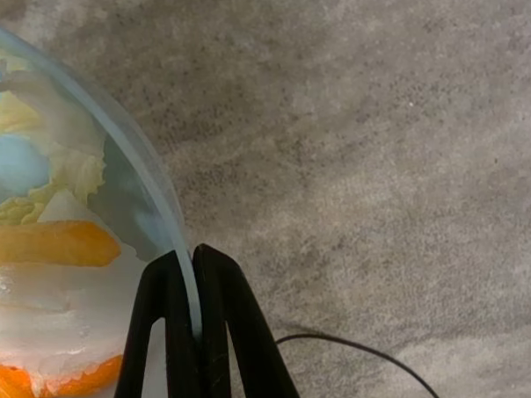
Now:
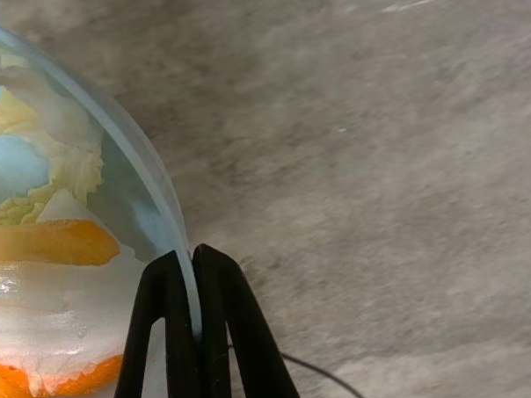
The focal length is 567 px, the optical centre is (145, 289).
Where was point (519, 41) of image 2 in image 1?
out of view
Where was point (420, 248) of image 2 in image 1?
[487, 225]
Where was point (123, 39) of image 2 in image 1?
[191, 14]
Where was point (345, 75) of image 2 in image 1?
[415, 48]
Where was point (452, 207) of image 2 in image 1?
[521, 182]
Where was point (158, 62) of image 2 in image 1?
[226, 38]
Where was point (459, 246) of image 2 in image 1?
[527, 222]
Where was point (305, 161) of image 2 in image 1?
[372, 136]
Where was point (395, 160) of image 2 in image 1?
[464, 134]
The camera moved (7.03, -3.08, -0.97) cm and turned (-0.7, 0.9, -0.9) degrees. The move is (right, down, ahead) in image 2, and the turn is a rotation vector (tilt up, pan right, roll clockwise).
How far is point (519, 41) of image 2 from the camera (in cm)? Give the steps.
Same point in image 1: out of view, so can't triangulate
Estimated depth ≈ 62.4 cm
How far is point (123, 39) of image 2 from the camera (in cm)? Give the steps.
Same point in image 1: (191, 14)
Lens distortion: small
Without the rotation = (191, 14) rotated by (0.7, -0.9, 0.9) degrees = (187, 6)
Parallax in x = 187 − 123 = 64 px
Pixels from centre = 187 − 145 = 42 px
Depth = (focal length × move right − pixels from centre × move ahead) ÷ parallax = (567 × 7.03 − 42 × (-0.97)) ÷ 64 = (3986.01 − (-40.74)) ÷ 64 = 4026.75 ÷ 64 = 62.9 cm
